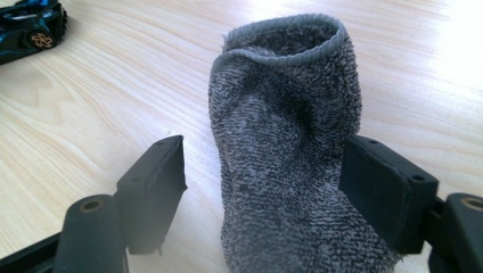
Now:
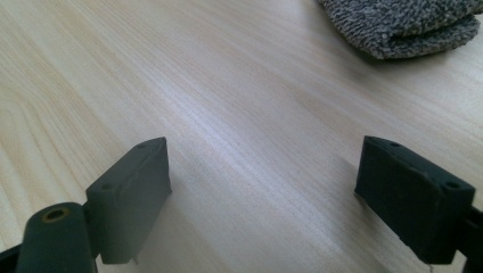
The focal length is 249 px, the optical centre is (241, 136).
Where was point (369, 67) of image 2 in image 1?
out of view
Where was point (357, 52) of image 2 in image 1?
out of view
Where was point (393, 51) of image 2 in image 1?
out of view
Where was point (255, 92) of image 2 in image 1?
out of view
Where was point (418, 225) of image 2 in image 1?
on the gripper
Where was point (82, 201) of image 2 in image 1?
on the gripper
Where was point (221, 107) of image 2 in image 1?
out of view
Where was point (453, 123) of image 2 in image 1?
out of view
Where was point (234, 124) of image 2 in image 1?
out of view
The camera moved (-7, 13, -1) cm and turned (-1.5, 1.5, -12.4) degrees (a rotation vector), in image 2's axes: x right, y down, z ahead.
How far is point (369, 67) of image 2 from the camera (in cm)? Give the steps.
Match in image 1: out of view, so can't triangulate
Estimated depth ≈ 13.5 cm
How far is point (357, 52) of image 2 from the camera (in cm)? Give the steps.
Match in image 1: out of view, so can't triangulate
Estimated depth ≈ 14.0 cm
